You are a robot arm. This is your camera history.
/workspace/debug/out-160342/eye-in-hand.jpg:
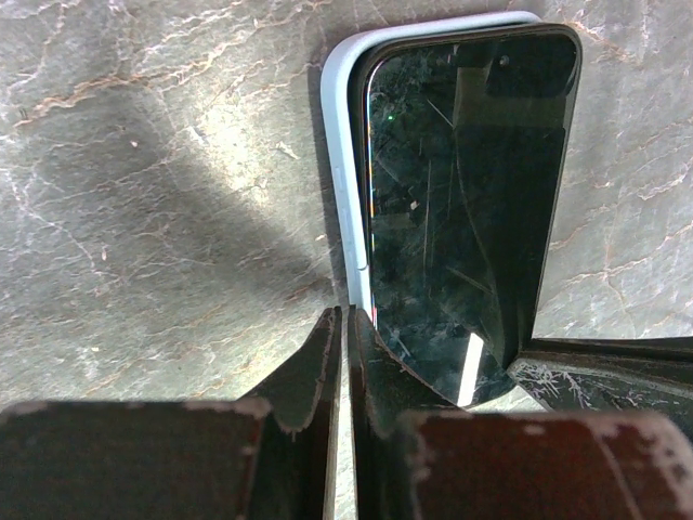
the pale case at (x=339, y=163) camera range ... 13.0 centimetres
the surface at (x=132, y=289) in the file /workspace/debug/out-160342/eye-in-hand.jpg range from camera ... 12.4 centimetres
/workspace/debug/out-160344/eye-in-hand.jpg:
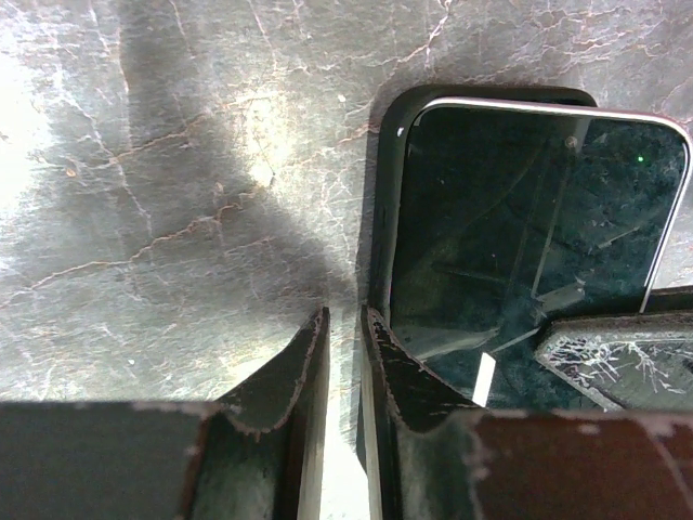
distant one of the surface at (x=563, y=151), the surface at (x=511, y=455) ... The surface at (x=563, y=151)
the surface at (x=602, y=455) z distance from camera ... 3.1 centimetres
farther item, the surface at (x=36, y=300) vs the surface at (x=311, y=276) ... The surface at (x=311, y=276)
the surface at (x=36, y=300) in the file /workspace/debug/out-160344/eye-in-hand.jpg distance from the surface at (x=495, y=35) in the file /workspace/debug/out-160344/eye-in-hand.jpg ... 14.2 centimetres
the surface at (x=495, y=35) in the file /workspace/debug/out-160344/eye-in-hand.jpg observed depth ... 13.5 centimetres
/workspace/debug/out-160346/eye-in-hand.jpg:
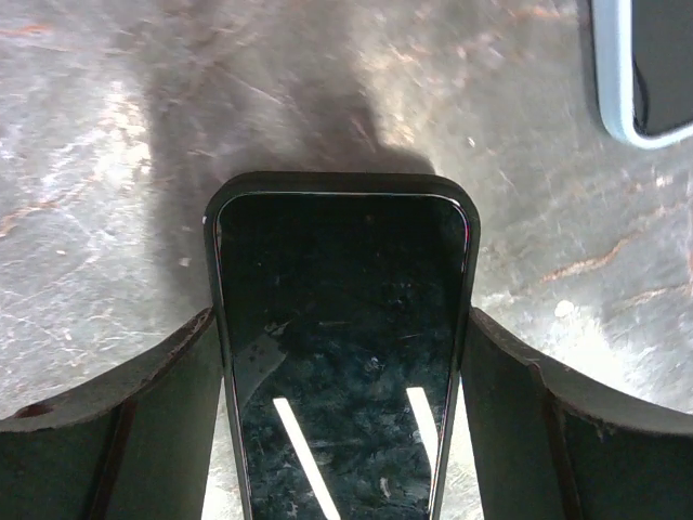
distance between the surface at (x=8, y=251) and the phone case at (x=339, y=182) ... 9.6 centimetres
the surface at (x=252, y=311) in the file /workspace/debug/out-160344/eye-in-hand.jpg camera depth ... 14.0 centimetres
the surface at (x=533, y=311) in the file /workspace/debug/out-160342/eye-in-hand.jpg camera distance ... 18.5 centimetres
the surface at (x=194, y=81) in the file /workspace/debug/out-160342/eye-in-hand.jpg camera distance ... 11.1 centimetres
